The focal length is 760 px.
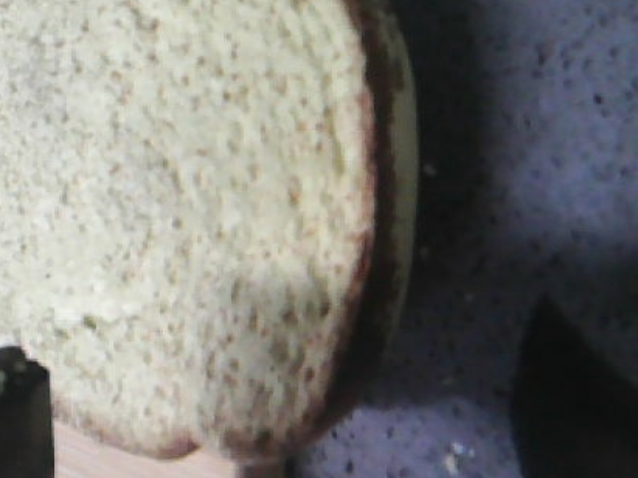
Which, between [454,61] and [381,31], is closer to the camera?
[381,31]

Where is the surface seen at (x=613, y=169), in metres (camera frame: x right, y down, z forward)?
(0.053, -0.013, 0.141)

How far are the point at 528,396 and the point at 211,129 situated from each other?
0.077m

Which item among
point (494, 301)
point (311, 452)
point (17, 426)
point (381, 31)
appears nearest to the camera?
point (17, 426)

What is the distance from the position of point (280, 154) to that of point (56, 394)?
0.285 feet

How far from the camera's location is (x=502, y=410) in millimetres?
154

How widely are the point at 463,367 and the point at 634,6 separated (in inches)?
2.95

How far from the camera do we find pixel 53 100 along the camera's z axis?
183 millimetres

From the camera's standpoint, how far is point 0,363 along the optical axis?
0.103 metres

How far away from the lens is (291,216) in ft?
0.460

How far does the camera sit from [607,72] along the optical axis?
0.142m

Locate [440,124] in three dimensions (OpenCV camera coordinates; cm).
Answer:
(2.5, -2.4, 16.1)

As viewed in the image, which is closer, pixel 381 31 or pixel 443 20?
pixel 381 31

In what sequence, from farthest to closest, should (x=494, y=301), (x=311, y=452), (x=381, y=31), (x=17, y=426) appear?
(x=311, y=452), (x=494, y=301), (x=381, y=31), (x=17, y=426)

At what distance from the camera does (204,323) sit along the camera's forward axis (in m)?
0.153

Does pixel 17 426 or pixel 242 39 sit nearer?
pixel 17 426

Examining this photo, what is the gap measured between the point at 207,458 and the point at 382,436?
4.1cm

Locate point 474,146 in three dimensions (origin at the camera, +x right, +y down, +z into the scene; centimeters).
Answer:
(3.1, -1.9, 15.6)

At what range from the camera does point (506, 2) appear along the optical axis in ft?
0.499

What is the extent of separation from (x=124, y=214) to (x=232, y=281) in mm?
35

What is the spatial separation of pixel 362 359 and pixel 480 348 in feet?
0.096

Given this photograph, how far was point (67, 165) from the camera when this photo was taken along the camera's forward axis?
180 millimetres

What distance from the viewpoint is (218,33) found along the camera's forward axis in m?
0.149
